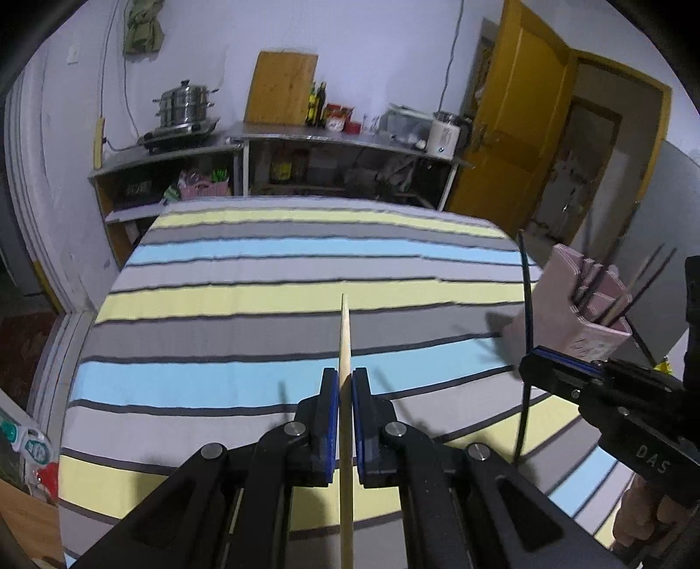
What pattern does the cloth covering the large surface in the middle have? Multicolored stripes
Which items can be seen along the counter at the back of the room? There is a metal steamer pot, a wooden board, some bottles, a few small containers, a clear plastic bin and a kettle.
Estimate the camera's range to the striped tablecloth at (263, 263). (in cm) Just the number. 32.5
The kettle at (446, 131) and the point at (565, 268): which one is nearer to the camera? point at (565, 268)
i need the depth for the stacked steamer pot at (186, 105)
(in cm) Just the number. 74.1
depth check: the steel counter at (350, 140) beyond the point at (365, 453)? Write 1 for yes and 0 for no. 1
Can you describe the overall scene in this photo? A gripper holds a thin, pale stick upright over a table with a striped covering, while a second gripper reaches in from the right near a pink container of sticks. Behind the table, a counter along a pale wall holds cookware, bottles and other kitchen items. An open yellowish-brown door leads to another space on the right.
